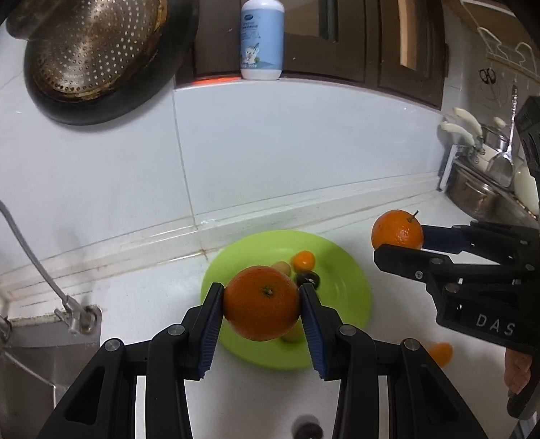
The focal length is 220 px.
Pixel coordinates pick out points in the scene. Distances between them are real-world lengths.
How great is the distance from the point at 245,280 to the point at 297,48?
1.235 feet

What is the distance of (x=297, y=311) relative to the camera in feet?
0.35

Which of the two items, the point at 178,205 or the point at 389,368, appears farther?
the point at 178,205

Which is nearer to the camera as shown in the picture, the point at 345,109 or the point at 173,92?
the point at 173,92

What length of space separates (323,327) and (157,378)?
0.219 ft

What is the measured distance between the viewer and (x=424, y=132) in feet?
1.40

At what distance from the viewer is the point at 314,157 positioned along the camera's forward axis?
35.0 centimetres

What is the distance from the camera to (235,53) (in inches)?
10.37

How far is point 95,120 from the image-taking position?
6.97 inches

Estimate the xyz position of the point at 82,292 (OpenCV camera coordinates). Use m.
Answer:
(-0.312, 0.117, 0.254)

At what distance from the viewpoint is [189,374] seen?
0.06m

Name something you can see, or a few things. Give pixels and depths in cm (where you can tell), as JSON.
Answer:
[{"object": "green plate", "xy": [350, 294], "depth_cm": 26.5}, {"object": "dark fruit", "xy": [307, 433]}, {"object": "little orange fruit", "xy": [303, 260], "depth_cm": 29.3}]

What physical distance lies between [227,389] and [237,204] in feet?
0.84

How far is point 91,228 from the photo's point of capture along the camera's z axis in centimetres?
25.3

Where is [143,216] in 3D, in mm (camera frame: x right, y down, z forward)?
(-183, -7, 285)

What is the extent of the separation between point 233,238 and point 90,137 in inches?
10.45

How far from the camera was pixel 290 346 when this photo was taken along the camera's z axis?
0.21m

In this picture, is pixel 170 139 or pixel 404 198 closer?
pixel 170 139
